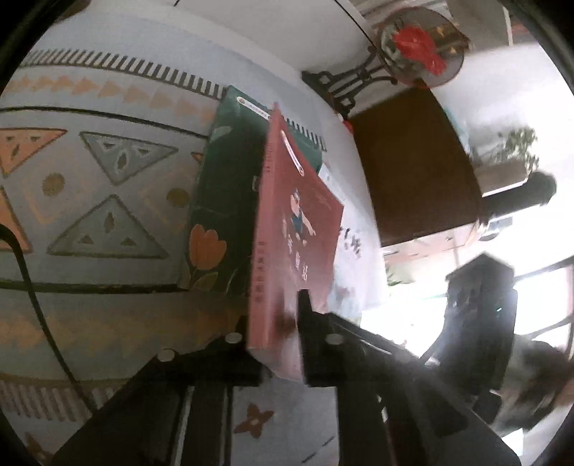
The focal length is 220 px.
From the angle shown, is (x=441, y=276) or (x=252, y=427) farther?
(x=441, y=276)

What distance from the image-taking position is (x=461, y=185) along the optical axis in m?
0.317

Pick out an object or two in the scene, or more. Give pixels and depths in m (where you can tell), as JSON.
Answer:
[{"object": "green book", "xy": [222, 201], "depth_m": 0.171}, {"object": "red book", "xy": [297, 229]}, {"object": "pale picture book", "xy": [355, 251], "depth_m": 0.312}]

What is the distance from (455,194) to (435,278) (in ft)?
4.454

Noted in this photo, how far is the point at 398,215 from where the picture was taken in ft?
1.361

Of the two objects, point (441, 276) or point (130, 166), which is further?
point (441, 276)

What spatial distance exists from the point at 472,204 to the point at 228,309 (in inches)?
17.38

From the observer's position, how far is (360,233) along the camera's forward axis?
345mm

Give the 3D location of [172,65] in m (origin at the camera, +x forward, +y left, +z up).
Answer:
(0.155, 0.119, 0.183)

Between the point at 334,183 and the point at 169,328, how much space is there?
277 mm

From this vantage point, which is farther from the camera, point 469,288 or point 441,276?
point 441,276

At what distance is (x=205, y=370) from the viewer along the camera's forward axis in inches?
2.49

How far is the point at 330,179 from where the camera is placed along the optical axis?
303 mm

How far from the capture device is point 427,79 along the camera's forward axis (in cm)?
30.5

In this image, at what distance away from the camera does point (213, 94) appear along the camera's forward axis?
190 millimetres

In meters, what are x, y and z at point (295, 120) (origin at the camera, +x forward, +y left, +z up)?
(0.289, -0.016, 0.173)

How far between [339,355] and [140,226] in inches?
5.34

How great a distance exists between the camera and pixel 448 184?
338mm
